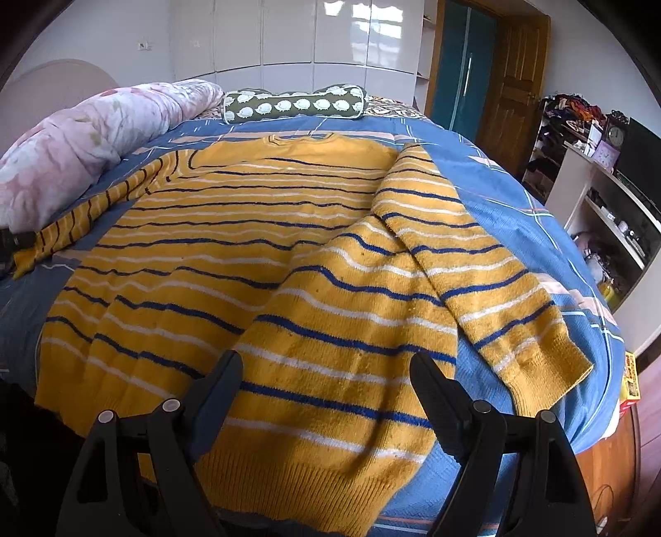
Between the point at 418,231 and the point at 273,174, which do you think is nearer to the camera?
the point at 418,231

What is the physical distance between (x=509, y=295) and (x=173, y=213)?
364 mm

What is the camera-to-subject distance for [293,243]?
0.204 m

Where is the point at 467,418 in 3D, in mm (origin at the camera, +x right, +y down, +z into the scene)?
(45, 43, 64)

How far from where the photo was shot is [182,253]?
0.204 metres

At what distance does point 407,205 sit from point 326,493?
0.784ft

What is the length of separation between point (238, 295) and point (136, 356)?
88 millimetres

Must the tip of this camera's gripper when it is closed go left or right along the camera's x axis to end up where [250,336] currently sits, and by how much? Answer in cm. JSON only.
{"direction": "left", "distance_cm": 4.4}

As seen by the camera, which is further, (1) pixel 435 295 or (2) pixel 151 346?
(1) pixel 435 295

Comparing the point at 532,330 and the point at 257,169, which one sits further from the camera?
the point at 257,169

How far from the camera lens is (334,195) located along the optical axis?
0.276m

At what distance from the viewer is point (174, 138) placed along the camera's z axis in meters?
0.508

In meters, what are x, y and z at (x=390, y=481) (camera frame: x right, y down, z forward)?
(0.035, 0.106, 0.103)

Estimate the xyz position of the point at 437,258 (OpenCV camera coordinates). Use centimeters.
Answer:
(8.8, -2.0, 18.5)

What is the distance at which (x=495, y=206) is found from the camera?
28.1cm

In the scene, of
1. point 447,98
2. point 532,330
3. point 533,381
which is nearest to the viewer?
point 533,381

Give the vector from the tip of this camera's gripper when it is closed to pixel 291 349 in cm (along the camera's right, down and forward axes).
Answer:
(-2.1, 0.1, 1.2)

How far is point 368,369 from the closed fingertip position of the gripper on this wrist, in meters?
0.029

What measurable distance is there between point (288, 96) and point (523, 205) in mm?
620

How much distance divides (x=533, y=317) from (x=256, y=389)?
22.0 cm

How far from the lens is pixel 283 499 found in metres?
0.094

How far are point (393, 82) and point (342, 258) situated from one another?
2.244m

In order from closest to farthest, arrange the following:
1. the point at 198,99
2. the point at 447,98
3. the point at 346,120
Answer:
the point at 346,120
the point at 198,99
the point at 447,98

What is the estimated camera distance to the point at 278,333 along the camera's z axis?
0.463 feet

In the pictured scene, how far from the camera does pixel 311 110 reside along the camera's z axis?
570 millimetres

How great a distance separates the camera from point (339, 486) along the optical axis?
0.327 feet

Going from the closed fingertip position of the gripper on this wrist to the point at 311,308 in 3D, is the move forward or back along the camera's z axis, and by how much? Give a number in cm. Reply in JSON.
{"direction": "forward", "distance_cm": 2.5}
